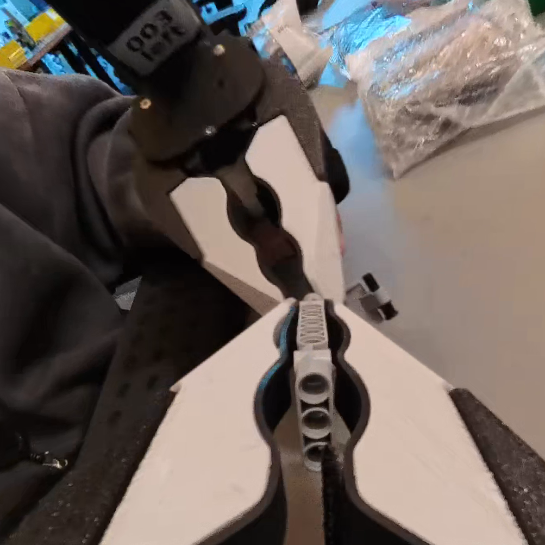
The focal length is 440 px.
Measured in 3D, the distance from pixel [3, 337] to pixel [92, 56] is 3827 mm.
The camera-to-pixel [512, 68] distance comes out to 313 mm.
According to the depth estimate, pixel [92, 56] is 3665 mm from the camera.
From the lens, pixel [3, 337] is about 330 mm away.
